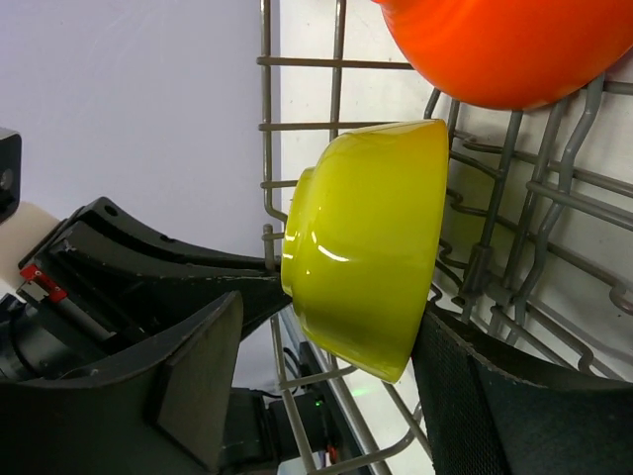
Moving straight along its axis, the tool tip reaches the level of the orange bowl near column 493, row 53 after 1.4 in.
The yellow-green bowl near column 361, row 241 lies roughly 1.4 in from the fingertips.
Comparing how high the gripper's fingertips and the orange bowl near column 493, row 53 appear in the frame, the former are lower.
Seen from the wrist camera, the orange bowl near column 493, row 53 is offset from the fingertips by 2.1 in to the right.
